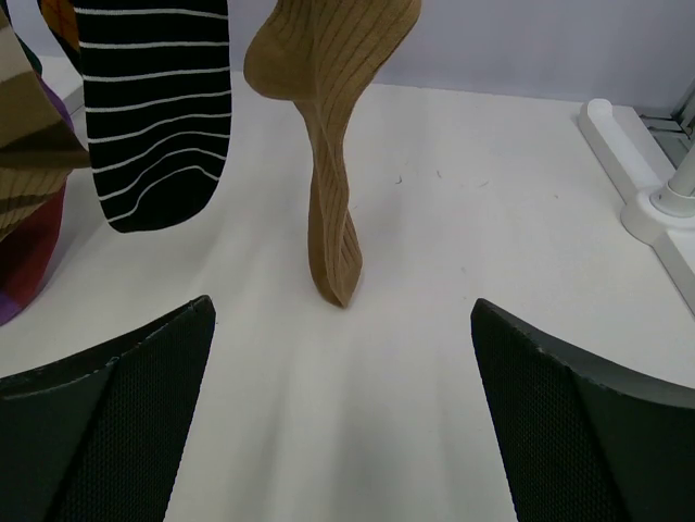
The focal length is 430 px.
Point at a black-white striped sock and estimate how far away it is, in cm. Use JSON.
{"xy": [155, 57], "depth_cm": 17.1}
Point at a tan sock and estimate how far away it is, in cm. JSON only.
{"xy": [317, 53], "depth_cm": 18.8}
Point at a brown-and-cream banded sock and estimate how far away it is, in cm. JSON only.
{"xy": [39, 147], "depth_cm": 23.6}
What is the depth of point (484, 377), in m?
0.14
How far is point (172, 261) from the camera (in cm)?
32.8
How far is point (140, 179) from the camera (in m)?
0.19
